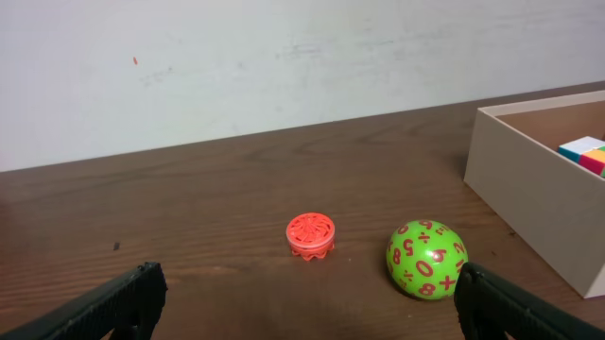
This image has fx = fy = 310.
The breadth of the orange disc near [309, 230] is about forty-nine millimetres.
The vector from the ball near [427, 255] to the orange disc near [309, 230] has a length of one hundred twenty-four millimetres.
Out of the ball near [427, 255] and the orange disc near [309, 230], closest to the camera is the ball.
